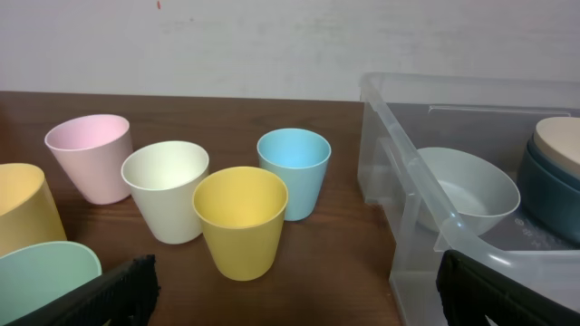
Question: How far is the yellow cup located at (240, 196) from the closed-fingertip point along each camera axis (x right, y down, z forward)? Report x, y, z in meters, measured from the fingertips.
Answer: (-0.048, -0.003, 0.184)

